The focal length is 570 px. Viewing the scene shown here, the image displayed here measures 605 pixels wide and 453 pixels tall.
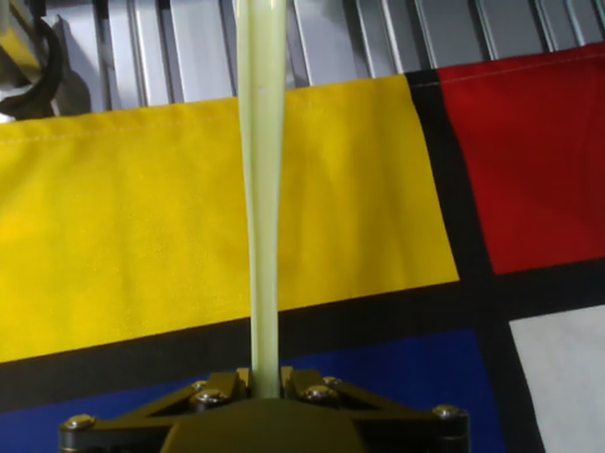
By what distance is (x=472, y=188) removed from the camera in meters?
0.34

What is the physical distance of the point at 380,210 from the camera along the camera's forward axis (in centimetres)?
33.3

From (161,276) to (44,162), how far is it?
0.10 metres

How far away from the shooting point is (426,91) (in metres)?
0.35

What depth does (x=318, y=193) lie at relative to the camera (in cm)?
33.3

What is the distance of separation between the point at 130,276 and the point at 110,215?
0.123 feet

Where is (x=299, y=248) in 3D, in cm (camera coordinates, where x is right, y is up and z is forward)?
(-0.2, -1.3, 32.6)

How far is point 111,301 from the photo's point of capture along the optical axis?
0.31m

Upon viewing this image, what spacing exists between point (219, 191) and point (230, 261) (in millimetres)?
41

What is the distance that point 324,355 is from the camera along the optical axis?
31.3cm

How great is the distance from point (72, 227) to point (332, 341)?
0.528 feet

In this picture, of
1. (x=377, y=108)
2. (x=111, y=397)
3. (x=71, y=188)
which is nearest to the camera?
(x=111, y=397)

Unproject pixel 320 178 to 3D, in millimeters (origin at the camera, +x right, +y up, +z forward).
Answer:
(11, 29, 335)

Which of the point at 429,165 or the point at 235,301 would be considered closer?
the point at 235,301

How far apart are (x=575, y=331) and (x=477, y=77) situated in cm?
15.9

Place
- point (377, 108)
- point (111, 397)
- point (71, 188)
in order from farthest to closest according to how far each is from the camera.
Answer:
1. point (377, 108)
2. point (71, 188)
3. point (111, 397)

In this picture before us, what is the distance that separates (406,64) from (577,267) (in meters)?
0.16

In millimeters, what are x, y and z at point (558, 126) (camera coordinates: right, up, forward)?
(153, 60, 350)

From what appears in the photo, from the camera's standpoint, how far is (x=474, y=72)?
355 millimetres

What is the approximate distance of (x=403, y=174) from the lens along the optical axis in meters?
0.34

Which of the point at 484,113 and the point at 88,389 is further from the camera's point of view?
the point at 484,113

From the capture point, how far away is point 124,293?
12.37 inches
